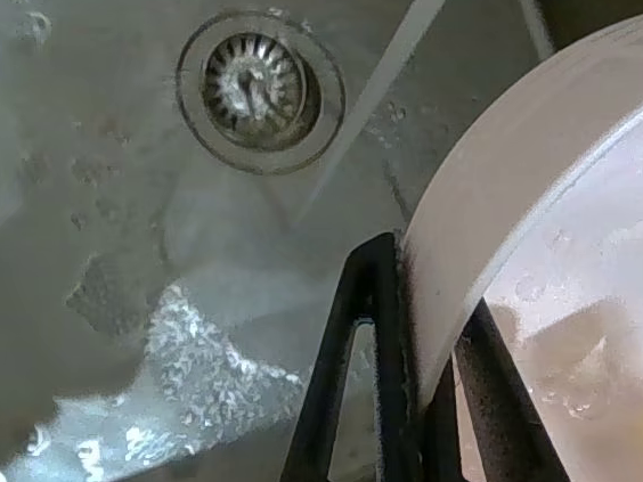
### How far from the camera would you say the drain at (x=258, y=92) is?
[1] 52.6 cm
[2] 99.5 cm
1

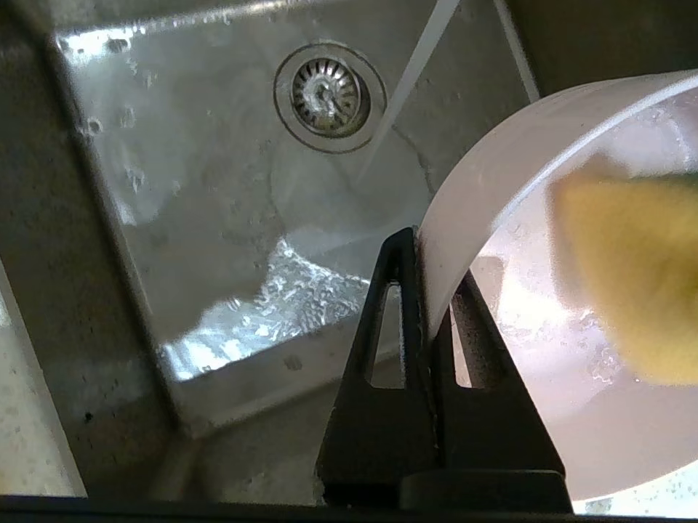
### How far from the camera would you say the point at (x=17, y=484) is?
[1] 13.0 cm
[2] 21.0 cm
2

